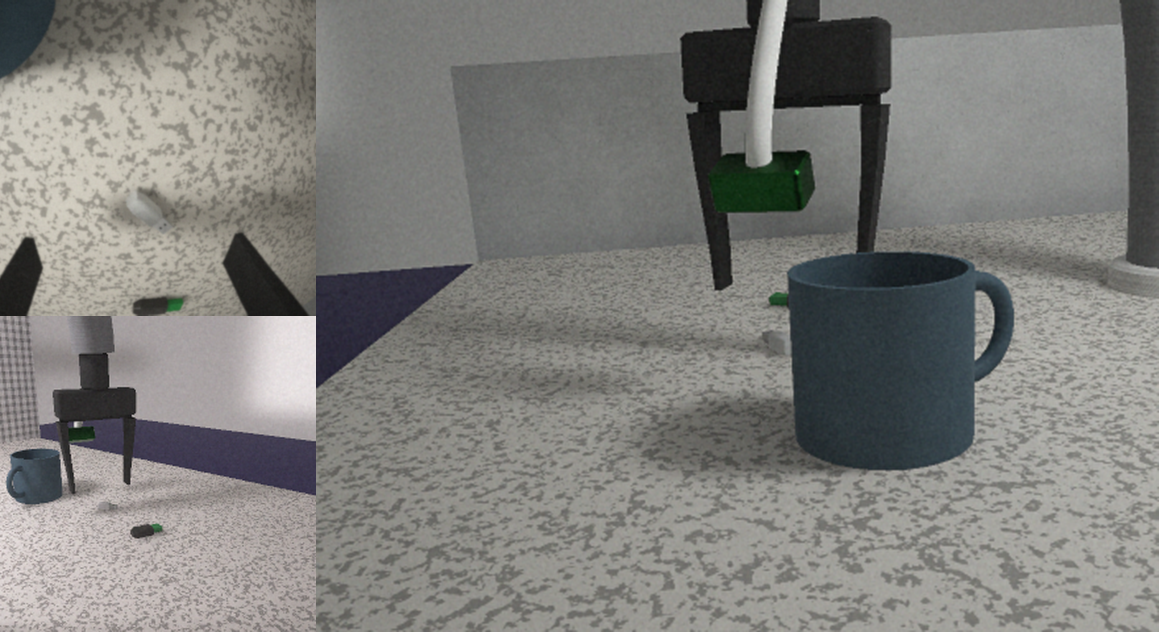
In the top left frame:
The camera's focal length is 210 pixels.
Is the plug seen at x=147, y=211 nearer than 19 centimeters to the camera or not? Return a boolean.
True
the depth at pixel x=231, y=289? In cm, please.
18.9 centimeters.
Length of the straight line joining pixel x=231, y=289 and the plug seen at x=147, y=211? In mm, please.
164 millimeters.
